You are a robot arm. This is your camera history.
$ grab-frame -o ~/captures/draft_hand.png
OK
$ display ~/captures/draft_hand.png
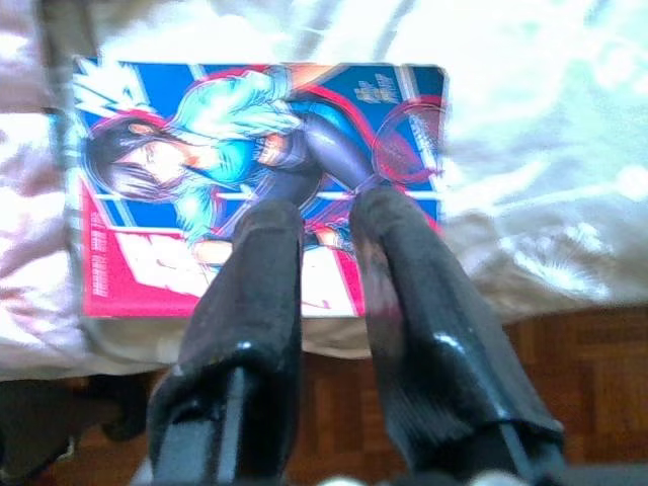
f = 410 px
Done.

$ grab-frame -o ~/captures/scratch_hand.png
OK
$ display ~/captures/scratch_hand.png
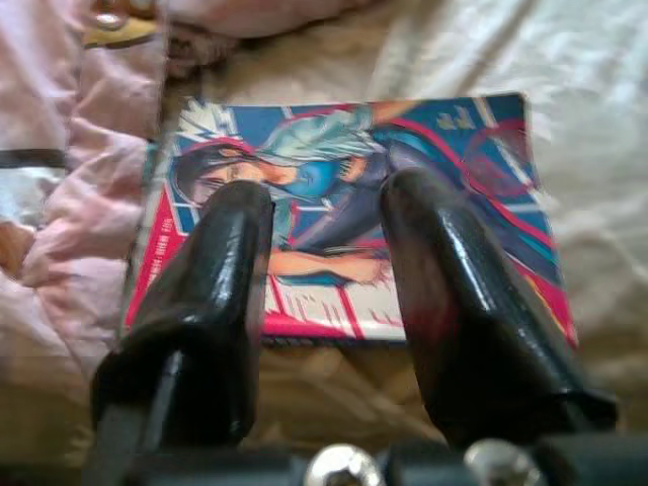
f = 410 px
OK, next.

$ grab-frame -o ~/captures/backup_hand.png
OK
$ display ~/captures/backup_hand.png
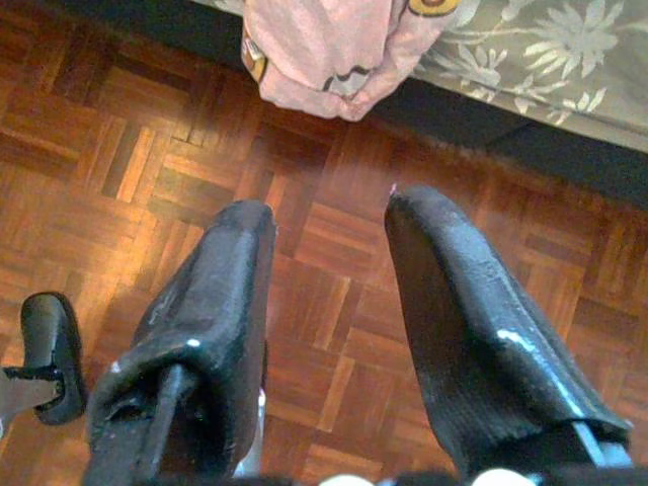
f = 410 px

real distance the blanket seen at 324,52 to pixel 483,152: 0.444 metres
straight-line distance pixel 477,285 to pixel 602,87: 0.533 metres
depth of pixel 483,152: 0.747 metres
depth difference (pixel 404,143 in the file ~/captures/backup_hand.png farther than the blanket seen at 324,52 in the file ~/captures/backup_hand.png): 0.307 metres
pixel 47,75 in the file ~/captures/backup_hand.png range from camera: 0.661 metres
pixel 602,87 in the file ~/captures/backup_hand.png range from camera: 0.459 metres
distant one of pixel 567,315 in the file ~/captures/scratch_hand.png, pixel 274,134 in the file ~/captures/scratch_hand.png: pixel 274,134 in the file ~/captures/scratch_hand.png
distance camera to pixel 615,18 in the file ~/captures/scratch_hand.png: 0.321 metres
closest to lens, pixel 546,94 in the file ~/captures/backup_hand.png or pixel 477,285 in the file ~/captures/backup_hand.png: pixel 477,285 in the file ~/captures/backup_hand.png
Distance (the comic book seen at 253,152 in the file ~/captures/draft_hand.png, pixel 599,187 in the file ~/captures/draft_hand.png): 0.219 metres
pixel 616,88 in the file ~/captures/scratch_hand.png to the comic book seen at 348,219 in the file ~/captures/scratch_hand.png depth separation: 0.062 metres
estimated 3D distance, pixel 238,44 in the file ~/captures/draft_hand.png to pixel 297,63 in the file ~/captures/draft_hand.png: 0.036 metres
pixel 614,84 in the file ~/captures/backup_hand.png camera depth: 0.451 metres
